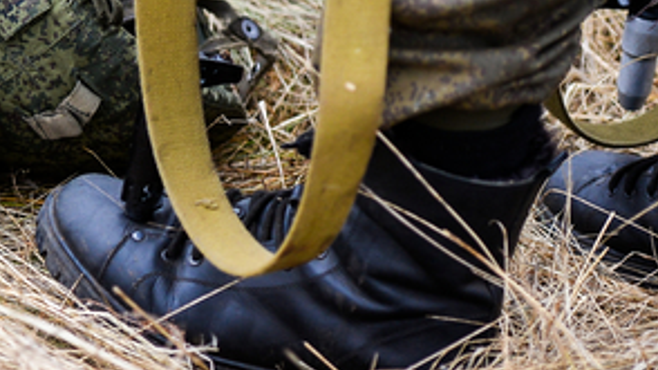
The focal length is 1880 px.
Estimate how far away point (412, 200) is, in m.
1.054
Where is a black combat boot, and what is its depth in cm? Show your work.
Location: (323, 301)
Endpoints: (63, 283), (506, 256)
Span in the image = √((506 − 63)² + (283 − 256)²) = 444 px
Real span ≈ 26.0 cm
Distance = focal length × real span ÷ span in the image = 1880 × 26.0 ÷ 444 = 110.1 cm
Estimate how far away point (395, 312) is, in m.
1.091
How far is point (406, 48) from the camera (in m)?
0.987
